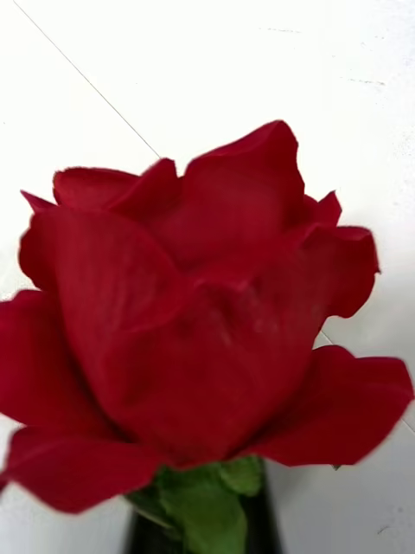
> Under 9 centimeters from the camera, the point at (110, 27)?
No.
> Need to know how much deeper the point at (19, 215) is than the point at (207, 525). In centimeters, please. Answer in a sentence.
The front-to-back separation from the point at (207, 525) back to the point at (19, 215) is 3.9 centimeters.
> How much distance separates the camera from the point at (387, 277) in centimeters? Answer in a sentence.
In camera coordinates, the point at (387, 277) has a depth of 11.4 centimeters.
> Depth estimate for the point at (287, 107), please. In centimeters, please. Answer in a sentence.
The distance between the lens and the point at (287, 107) is 12.0 centimeters.
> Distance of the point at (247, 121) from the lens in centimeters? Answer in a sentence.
In camera coordinates, the point at (247, 121) has a depth of 11.9 centimeters.
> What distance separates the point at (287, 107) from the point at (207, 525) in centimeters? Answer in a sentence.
The direct distance between the point at (287, 107) and the point at (207, 525) works out to 12.8 centimeters.
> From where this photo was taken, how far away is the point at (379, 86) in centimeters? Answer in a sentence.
From the lens, the point at (379, 86) is about 12.1 centimeters away.
